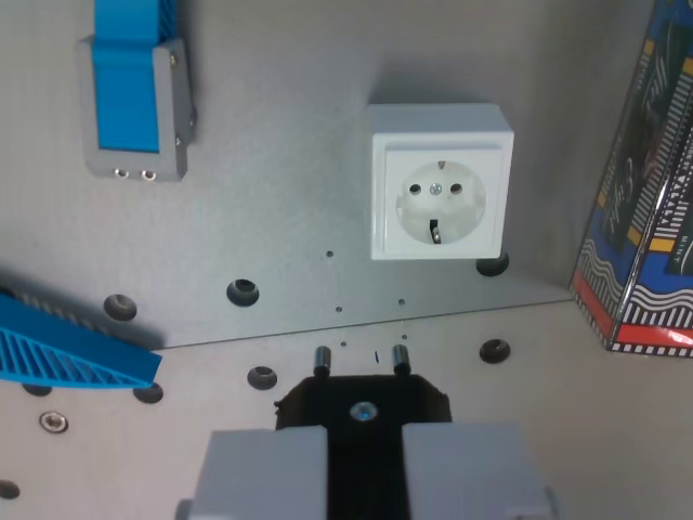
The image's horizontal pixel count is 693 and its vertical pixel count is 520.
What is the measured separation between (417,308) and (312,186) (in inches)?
3.75

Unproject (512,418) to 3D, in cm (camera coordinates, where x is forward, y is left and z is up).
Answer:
(41.7, -10.5, -9.7)

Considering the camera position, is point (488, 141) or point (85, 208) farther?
point (85, 208)

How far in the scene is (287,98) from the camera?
12.55 inches

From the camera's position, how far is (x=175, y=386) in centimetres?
40.0

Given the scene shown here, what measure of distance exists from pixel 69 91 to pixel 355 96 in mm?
138

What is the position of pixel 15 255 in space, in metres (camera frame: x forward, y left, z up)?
(0.357, 0.181, 0.006)

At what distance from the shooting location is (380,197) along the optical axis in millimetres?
292

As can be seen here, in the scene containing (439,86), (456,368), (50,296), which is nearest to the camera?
(439,86)

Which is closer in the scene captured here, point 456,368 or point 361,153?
point 361,153

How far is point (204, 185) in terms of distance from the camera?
1.114ft

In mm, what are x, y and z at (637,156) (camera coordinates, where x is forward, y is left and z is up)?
(303, -133, 51)

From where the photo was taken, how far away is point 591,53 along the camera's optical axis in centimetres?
31.0

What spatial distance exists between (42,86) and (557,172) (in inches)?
10.18

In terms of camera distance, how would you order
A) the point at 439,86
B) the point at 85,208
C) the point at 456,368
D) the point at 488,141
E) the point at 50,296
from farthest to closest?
the point at 456,368
the point at 50,296
the point at 85,208
the point at 439,86
the point at 488,141

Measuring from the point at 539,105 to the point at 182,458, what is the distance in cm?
30.6

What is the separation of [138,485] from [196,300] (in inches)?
5.99

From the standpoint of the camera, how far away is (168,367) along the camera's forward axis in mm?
393

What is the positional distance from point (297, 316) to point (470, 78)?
16.2 centimetres

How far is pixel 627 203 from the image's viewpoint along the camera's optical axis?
306 mm

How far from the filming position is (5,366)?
1.146 feet

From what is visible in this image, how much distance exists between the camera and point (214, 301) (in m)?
0.373

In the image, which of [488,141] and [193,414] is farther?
[193,414]
